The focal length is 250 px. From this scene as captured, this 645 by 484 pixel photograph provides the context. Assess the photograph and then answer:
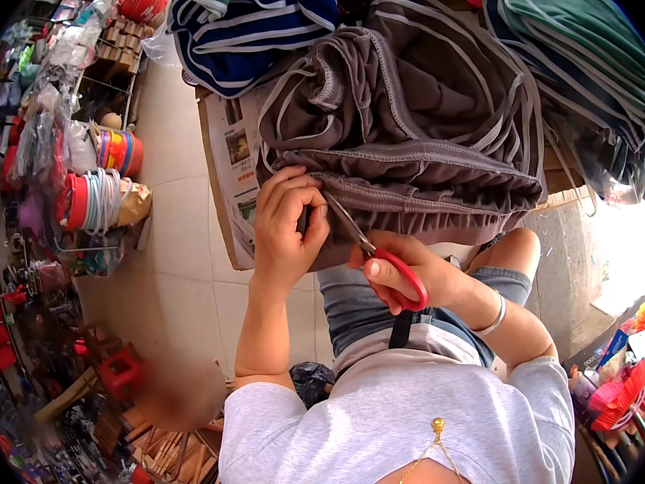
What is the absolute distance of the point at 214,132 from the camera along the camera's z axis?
12.10 inches

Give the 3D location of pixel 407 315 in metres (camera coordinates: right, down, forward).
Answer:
(0.160, 0.138, 0.433)

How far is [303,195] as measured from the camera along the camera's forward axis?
0.226 meters

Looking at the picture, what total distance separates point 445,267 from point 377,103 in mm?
173

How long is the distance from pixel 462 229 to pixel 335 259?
0.149 metres

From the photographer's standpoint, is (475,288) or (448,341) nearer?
(475,288)

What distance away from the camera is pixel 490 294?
8.54 inches

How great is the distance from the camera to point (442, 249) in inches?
36.50

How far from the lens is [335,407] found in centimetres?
21.2

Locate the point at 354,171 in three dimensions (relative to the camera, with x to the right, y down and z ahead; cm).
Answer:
(3.2, -7.1, 24.0)

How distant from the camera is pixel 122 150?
1062 mm

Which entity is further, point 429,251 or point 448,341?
point 448,341

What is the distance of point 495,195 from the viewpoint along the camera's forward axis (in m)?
0.213

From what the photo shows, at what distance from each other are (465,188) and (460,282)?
100mm

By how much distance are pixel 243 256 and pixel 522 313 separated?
36.2 centimetres

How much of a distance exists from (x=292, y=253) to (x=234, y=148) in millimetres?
180

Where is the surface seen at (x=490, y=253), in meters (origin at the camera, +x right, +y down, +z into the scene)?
(0.465, 0.029, 0.570)

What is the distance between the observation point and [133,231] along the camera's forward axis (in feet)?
4.223

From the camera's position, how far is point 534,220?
32.71 inches

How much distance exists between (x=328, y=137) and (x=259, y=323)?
0.225 metres
